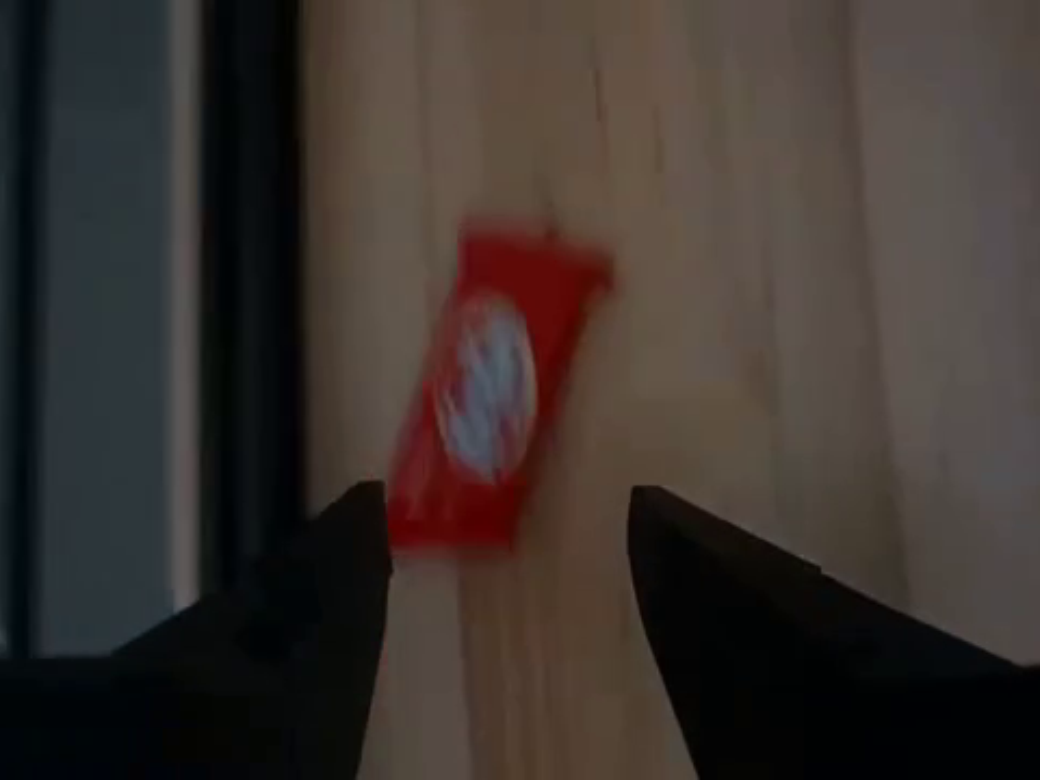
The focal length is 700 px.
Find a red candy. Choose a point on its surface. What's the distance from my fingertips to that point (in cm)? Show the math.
Where the fingertips would meet: at (527, 519), depth ≈ 11.0 cm
Red candy: at (512, 317), depth ≈ 14.6 cm
Ahead = object depth - fingertip depth = 14.6 - 11.0 = 3.6 cm
Right of the fingertips ≈ 0.0 cm
Down from the fingertips ≈ -3.5 cm
Total distance = sqrt(ahead^2 + right^2 + down^2) = sqrt(3.6^2 + 0.0^2 + (-3.5)^2) = 5.0 cm
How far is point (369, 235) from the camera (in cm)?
16.9
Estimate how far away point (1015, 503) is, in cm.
12.5
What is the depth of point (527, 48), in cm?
16.0
